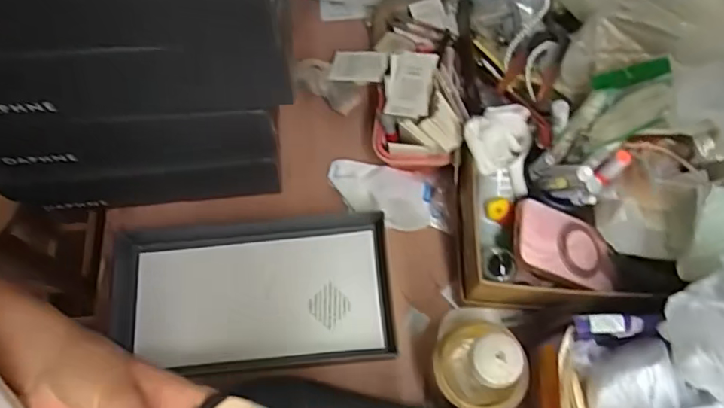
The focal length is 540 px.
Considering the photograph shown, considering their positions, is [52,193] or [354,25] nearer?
[52,193]

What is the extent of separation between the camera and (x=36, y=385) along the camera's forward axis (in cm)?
33.0

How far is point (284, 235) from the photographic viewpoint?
639 mm

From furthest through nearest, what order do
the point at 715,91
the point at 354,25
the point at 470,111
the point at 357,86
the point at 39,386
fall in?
the point at 354,25
the point at 357,86
the point at 470,111
the point at 715,91
the point at 39,386

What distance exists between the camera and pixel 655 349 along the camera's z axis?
44.3 centimetres

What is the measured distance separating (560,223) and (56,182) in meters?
0.531

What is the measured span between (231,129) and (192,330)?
0.244 metres

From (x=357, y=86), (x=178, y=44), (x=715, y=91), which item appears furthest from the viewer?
(x=357, y=86)

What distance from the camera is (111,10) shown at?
36.1 centimetres

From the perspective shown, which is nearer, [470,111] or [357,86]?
[470,111]

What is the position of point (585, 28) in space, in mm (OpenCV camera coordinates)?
(240, -188, 580)

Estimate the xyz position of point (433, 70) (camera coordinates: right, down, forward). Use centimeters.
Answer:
(8.2, -15.3, 62.0)

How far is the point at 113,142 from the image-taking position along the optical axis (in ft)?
1.720

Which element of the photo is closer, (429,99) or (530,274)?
(530,274)

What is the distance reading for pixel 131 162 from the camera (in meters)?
0.557

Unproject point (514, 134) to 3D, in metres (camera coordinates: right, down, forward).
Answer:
(0.160, -0.073, 0.567)

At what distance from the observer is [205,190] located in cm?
63.2

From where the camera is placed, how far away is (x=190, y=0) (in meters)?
0.345

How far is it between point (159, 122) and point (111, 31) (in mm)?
122

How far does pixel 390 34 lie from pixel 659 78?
31.5cm

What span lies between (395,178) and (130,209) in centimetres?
32.3

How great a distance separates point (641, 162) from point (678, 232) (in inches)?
3.55

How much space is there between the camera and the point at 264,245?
63.3cm
